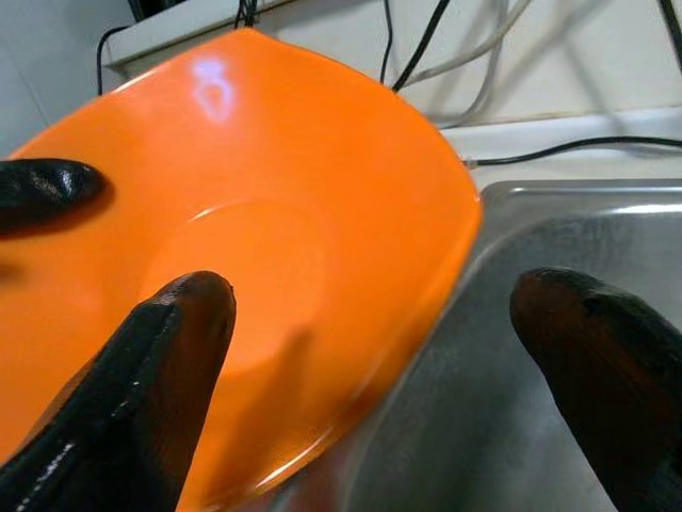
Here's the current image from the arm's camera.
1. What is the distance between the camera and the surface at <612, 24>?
35 centimetres
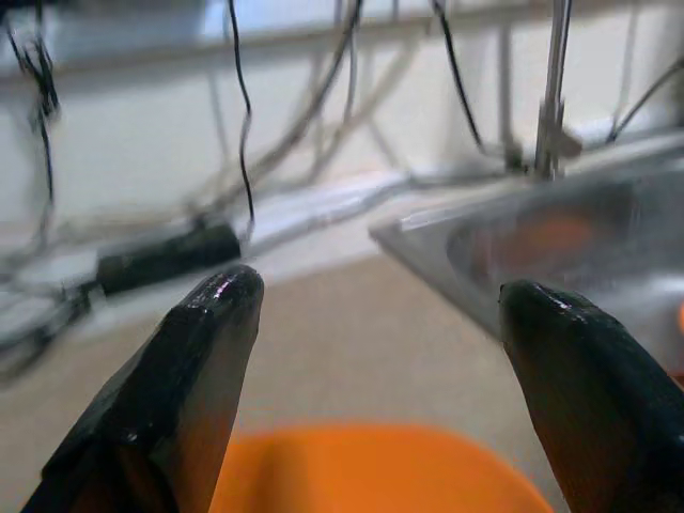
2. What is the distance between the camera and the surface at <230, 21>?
39 centimetres
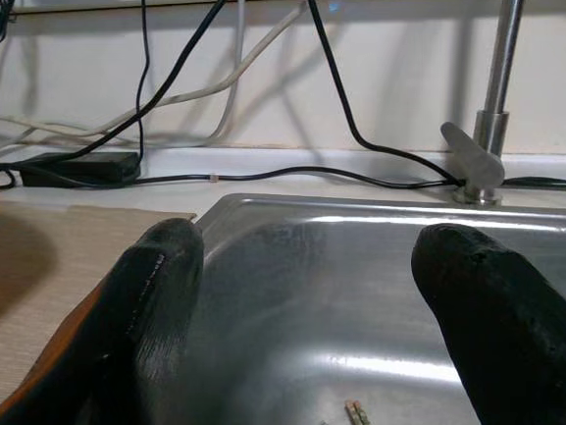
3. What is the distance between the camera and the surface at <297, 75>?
45 centimetres
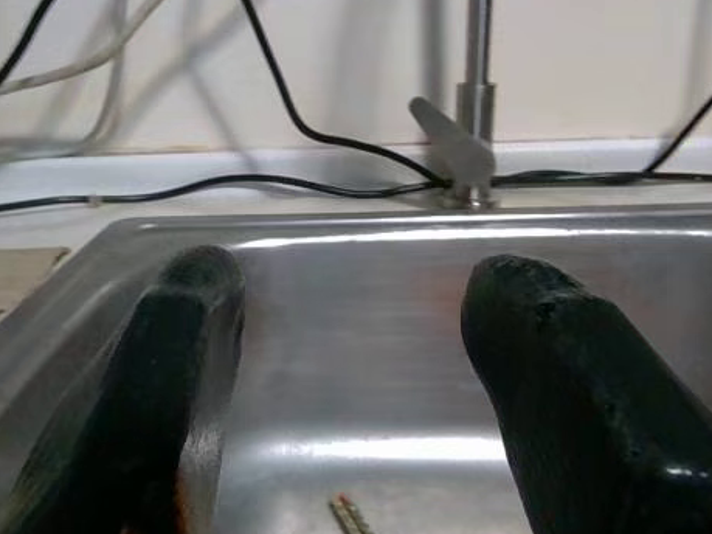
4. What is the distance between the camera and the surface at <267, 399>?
45 centimetres
